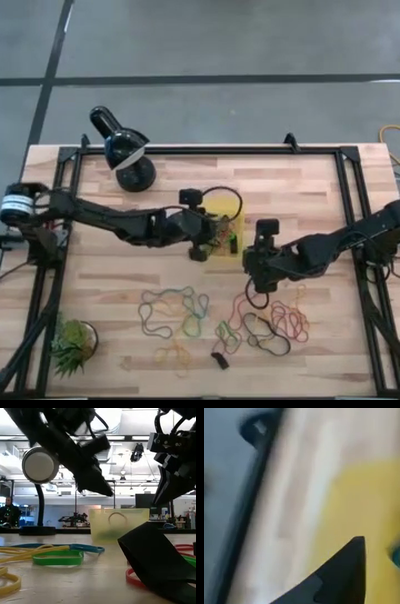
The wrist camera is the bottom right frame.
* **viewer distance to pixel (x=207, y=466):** 295.3 cm.
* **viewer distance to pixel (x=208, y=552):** 225.2 cm.
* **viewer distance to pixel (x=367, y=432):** 31.6 cm.
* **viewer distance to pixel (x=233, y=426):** 294.5 cm.
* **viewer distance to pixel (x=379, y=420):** 31.0 cm.
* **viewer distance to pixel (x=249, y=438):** 48.7 cm.
